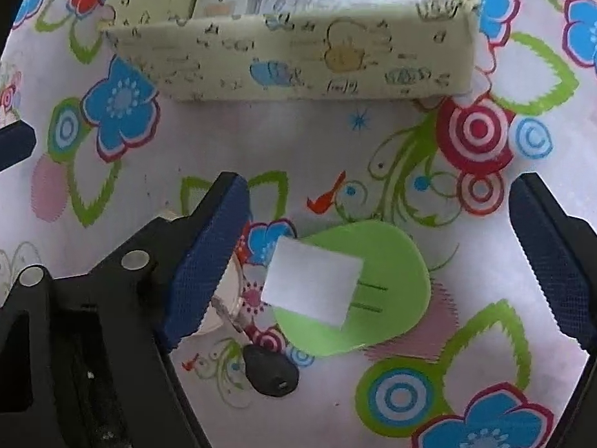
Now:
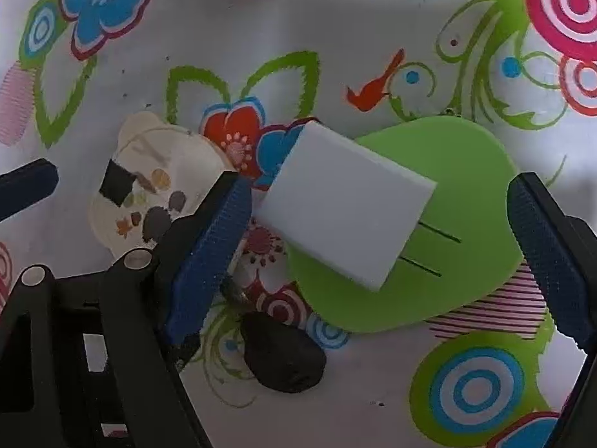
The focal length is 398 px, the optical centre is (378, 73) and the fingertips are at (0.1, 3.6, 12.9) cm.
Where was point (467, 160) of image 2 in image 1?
[386, 248]
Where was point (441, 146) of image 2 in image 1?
[369, 239]
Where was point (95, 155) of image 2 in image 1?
[126, 234]
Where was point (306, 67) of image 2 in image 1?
[279, 182]
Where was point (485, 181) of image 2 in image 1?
[399, 260]
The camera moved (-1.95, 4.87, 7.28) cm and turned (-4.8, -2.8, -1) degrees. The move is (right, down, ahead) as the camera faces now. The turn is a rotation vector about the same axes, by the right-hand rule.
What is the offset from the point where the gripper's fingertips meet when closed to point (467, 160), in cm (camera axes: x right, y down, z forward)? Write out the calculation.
Match in image 1: (386, 248)
Lens distortion: large, but it mostly cancels out here
Corrected for the turn = (386, 248) rotated by (4.8, 2.8, 1) degrees = (402, 210)
Shift in x = 402 - 467 = -65 px
Pixels from centre = 402 - 378 = 24 px
Depth = (focal length × move right - pixels from centre × move ahead) / shift = (398 × (-1.95) - 24 × 7.28) / (-65) = (-776.1 - 174.72) / (-65) = -950.82 / (-65) = 14.6 cm
Right of the camera ≈ 3.4 cm
Down from the camera ≈ 3.3 cm
From the fingertips = (right, down, depth) - fingertips = (3.4, 3.3, 14.6) - (0.1, 3.6, 12.9) = (3.3, -0.3, 1.7) cm
If I closed now, would that point be between the fingertips? no
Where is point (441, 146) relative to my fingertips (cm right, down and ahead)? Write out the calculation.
Match in image 1: (369, 239)
Lens distortion: too large to triangulate
Depth ≈ 14.4 cm
Right of the camera = (x - centre x) × depth / focal length = (441 - 378) × 14.4 / 398 = 2.3 cm
Down from the camera = (y - centre y) × depth / focal length = (146 - 73) × 14.4 / 398 = 2.6 cm
From the fingertips = (right, down, depth) - fingertips = (2.3, 2.6, 14.4) - (0.1, 3.6, 12.9) = (2.2, -1.0, 1.5) cm
If I closed now, would that point be between the fingertips? no
